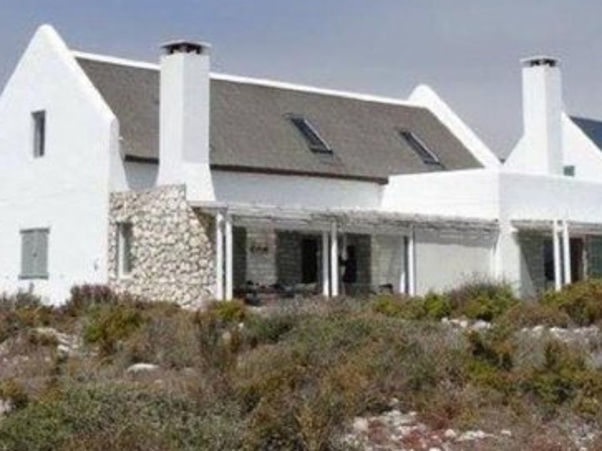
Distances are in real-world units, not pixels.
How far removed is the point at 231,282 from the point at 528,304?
6.37 meters

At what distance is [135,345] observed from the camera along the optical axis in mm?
17976

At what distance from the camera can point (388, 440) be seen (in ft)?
39.5

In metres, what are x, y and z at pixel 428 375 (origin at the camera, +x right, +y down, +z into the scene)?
(1.45, 1.71, 14.13)

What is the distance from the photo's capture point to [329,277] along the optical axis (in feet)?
93.5

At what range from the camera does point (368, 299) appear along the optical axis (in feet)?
87.3

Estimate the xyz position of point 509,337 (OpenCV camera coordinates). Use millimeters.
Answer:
(2859, 1539, 17067)

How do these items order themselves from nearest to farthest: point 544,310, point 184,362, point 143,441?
point 143,441, point 184,362, point 544,310

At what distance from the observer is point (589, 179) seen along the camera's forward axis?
36.2 m

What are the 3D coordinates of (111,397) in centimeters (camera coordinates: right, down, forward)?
(-179, 162, 1149)

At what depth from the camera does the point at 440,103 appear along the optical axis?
38.6m

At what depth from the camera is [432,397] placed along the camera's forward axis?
1343 cm

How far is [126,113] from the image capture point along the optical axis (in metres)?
28.5

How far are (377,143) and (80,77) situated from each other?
380 inches

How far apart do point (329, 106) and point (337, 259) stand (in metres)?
6.96

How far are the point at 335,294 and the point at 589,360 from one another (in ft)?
40.5

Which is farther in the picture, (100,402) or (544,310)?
(544,310)

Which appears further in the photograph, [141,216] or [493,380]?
[141,216]

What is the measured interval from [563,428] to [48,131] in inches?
733

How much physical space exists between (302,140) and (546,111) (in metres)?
7.19

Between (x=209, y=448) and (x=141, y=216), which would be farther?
(x=141, y=216)

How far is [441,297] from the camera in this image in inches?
1005

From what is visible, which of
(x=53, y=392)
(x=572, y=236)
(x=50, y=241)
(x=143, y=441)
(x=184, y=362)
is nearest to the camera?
(x=143, y=441)
